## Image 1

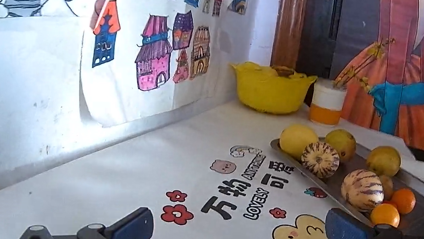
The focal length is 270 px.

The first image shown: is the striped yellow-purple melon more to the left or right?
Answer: Right
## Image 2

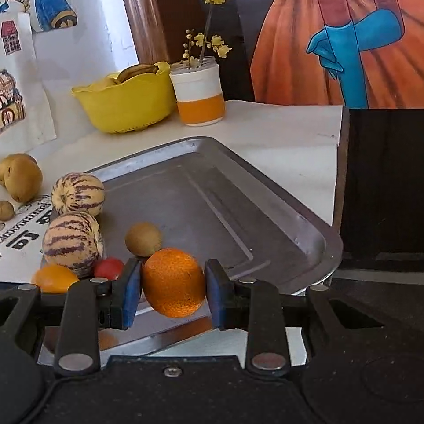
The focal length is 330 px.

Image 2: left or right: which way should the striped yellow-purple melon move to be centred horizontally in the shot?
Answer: Right
